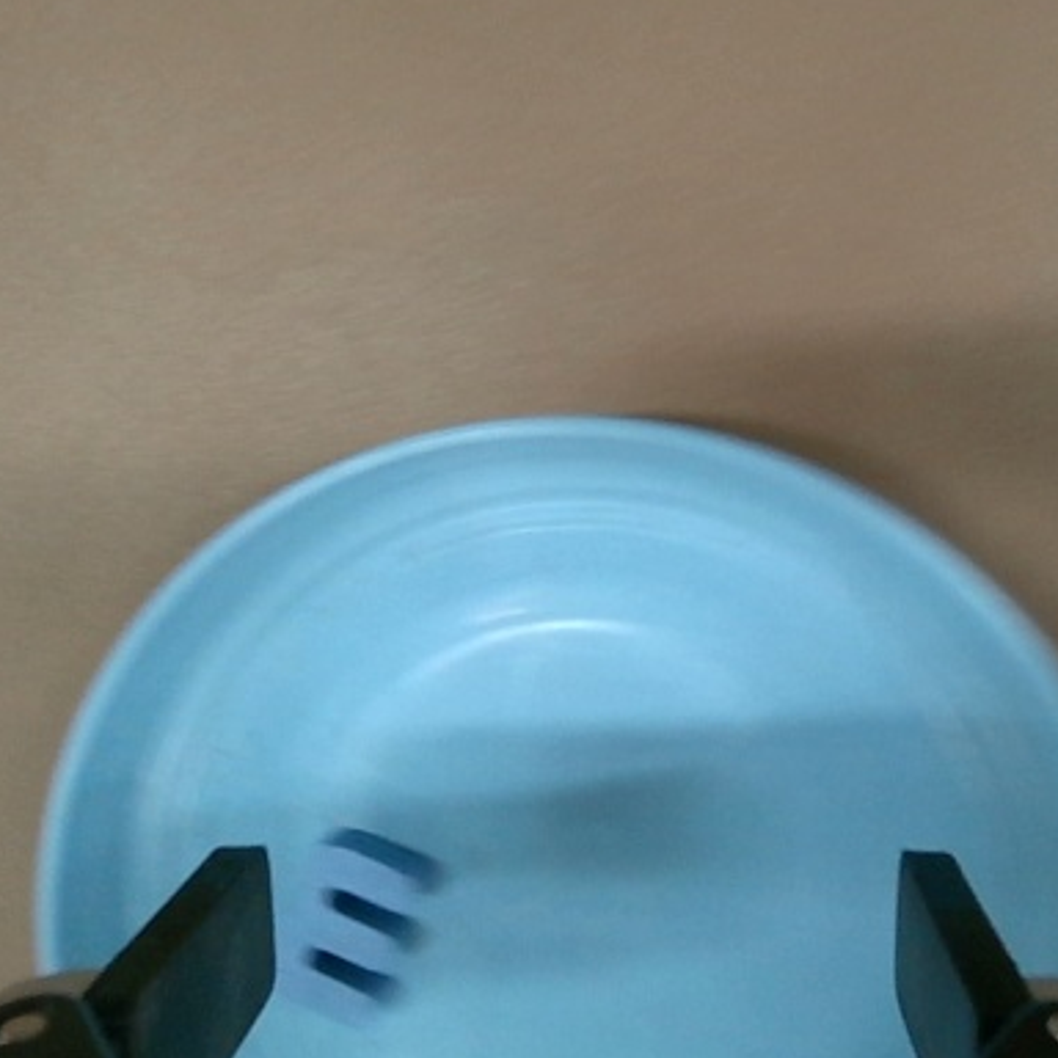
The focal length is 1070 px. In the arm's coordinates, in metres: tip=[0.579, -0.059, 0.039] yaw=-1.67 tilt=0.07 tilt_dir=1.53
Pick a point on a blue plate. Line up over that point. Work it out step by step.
Blue plate: at (588, 662)
Where the gripper would land: (613, 810)
Offset right in the picture ≈ -0.004 m
Offset up in the picture ≈ 0.029 m
Picture right, in the arm's axes = (cos(yaw), sin(yaw)) = (cos(-1.67), sin(-1.67)) = (-0.099, -0.995)
Picture up, in the arm's axes = (-sin(yaw), cos(yaw)) = (0.995, -0.099)
Move = offset right × picture right + offset up × picture up = -0.004 × (-0.099, -0.995) + 0.029 × (0.995, -0.099) = (0.029, 0.001) m
Goal = tip + move = (0.579, -0.059) + (0.029, 0.001) = (0.608, -0.058) m
Distance to move = √(0.029² + 0.001²) = 0.029 m
Lined up before the move (within 0.02 m)? 0.029 ≥ 0.02, so no
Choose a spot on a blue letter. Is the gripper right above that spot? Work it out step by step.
Blue letter: at (367, 916)
Where the gripper would land: (613, 810)
Offset right in the picture ≈ -0.048 m
Offset up in the picture ≈ -0.021 m
Picture right, in the arm's axes = (cos(yaw), sin(yaw)) = (cos(-1.67), sin(-1.67)) = (-0.099, -0.995)
Picture up, in the arm's axes = (-sin(yaw), cos(yaw)) = (0.995, -0.099)
Move = offset right × picture right + offset up × picture up = -0.048 × (-0.099, -0.995) + (-0.021) × (0.995, -0.099) = (-0.016, 0.050) m
Goal = tip + move = (0.579, -0.059) + (-0.016, 0.050) = (0.563, -0.009) m
Distance to move = √((-0.016)² + 0.050²) = 0.052 m
Lined up (within 0.02 m)? 0.052 ≥ 0.02, so no
